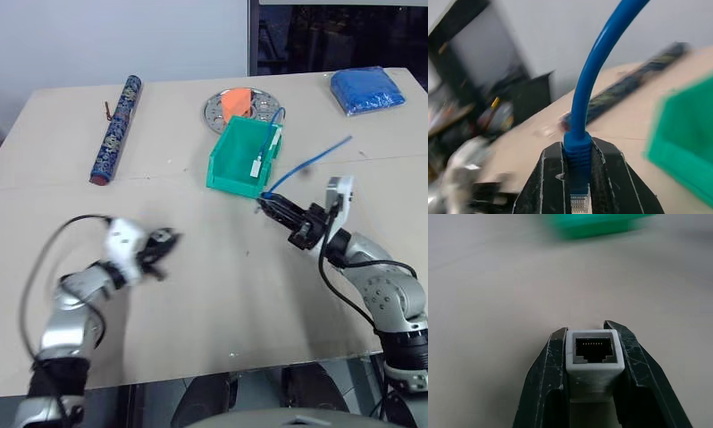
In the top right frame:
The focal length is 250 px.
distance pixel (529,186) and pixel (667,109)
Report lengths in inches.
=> 8.2 in
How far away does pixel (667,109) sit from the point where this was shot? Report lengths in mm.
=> 247 mm
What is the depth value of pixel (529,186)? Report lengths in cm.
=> 6.9 cm
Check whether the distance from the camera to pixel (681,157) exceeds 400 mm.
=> no
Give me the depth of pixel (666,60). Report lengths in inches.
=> 22.8 in
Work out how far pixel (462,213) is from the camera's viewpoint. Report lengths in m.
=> 0.246 m
